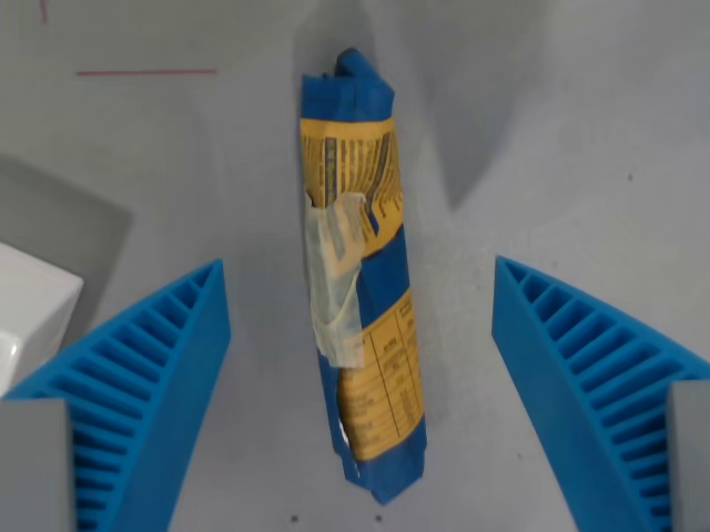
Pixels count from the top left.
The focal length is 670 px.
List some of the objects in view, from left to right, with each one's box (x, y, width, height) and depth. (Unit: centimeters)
- white box: [0, 244, 83, 152], 22.6 cm
- blue and yellow wrapper: [301, 49, 126, 455], 22.9 cm

